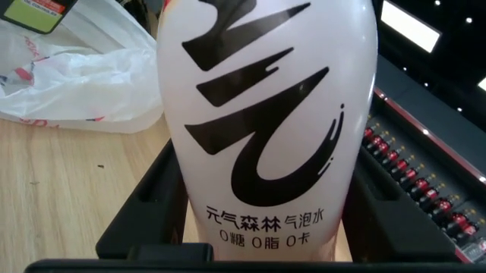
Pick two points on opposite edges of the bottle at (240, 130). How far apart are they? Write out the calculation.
Physical size ≈ 5.8 cm
Opposite edges: (169, 130), (363, 130)
Apparent size = 363 - 169 = 194 px
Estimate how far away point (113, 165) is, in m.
0.232
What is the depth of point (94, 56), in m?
0.286
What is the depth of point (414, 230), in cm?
7.0
